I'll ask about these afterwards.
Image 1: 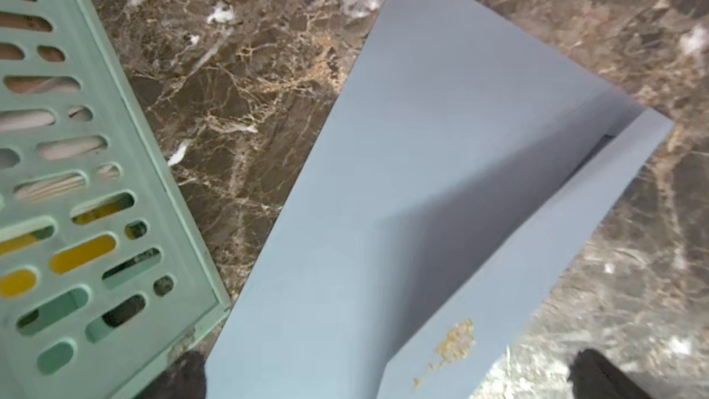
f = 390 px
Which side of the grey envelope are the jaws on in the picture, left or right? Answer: left
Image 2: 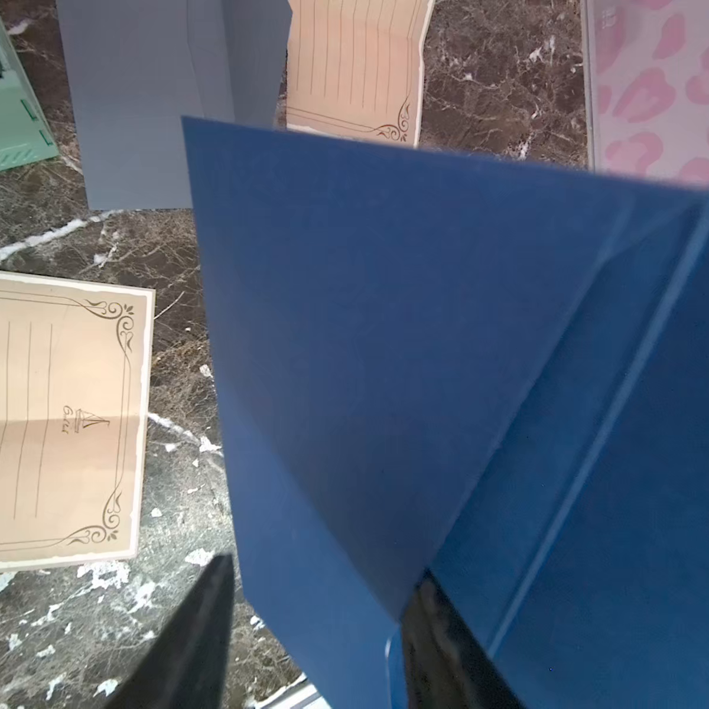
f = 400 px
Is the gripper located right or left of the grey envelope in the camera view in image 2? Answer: right
